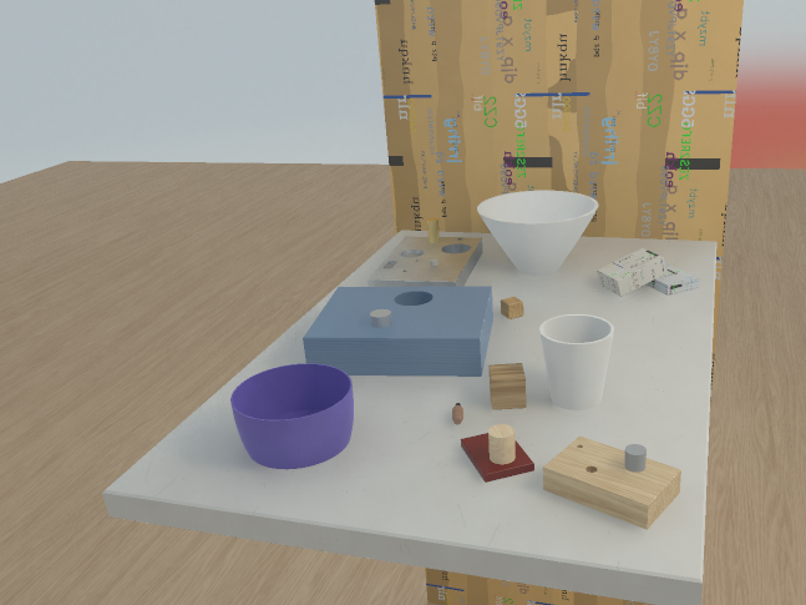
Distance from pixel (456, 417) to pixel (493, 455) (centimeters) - 9 cm
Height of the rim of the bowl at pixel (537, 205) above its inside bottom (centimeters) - 9 cm
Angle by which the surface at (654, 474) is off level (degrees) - 0 deg
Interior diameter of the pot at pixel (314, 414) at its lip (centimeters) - 11 cm
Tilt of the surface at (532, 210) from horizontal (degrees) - 60 deg
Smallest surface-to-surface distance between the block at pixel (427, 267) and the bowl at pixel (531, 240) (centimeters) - 4 cm
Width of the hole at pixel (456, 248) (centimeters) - 4 cm
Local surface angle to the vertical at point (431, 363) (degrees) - 0 deg
